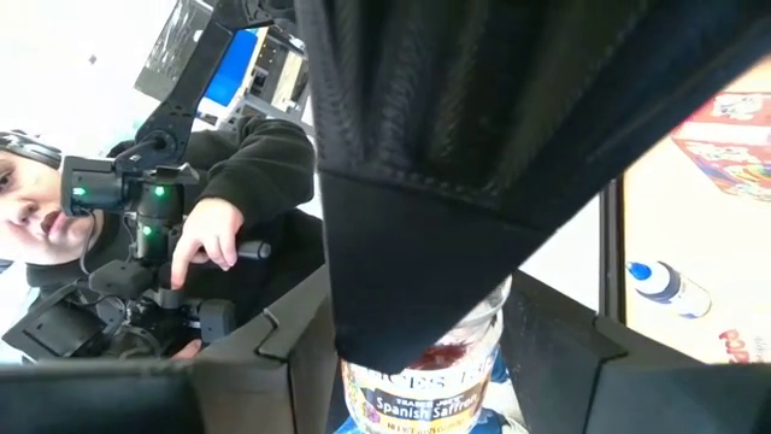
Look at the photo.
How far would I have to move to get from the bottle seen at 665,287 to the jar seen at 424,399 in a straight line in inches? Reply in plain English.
The distance from the bottle seen at 665,287 to the jar seen at 424,399 is 16.1 inches.
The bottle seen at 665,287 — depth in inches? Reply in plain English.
The estimated depth of the bottle seen at 665,287 from the camera is 15.3 inches.
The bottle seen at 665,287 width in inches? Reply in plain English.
The real-world width of the bottle seen at 665,287 is close to 1.4 inches.
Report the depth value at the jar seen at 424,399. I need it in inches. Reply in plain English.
Measured from the camera, the jar seen at 424,399 is 3.4 inches away.
